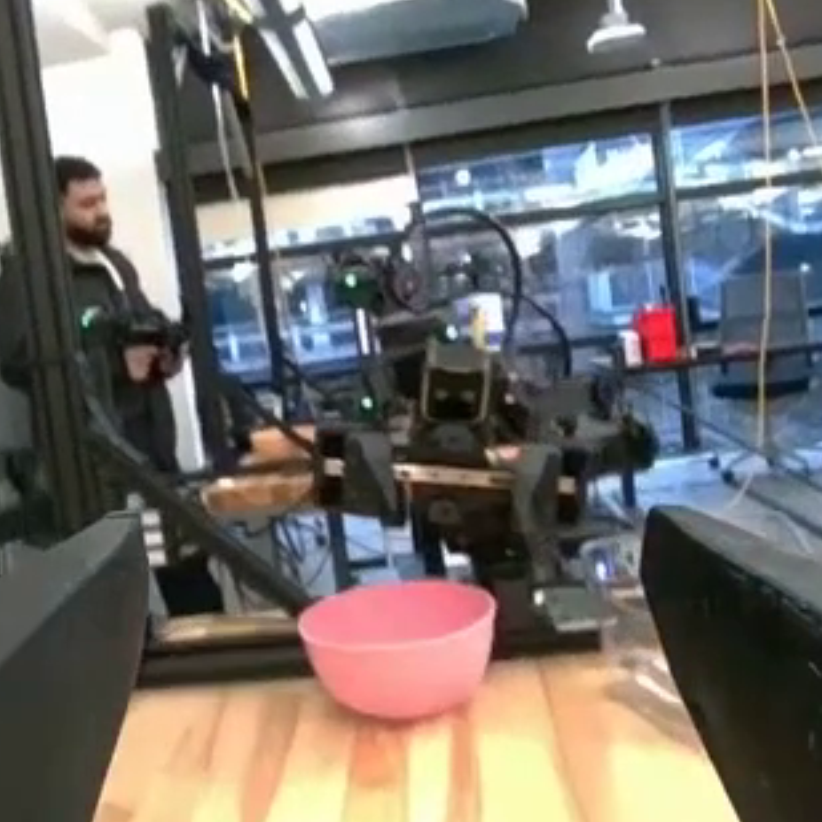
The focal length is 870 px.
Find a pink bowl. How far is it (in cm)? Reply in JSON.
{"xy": [426, 615], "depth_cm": 70.7}
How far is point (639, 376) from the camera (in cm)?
430.6
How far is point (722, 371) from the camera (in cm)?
447.9
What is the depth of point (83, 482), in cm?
74.4
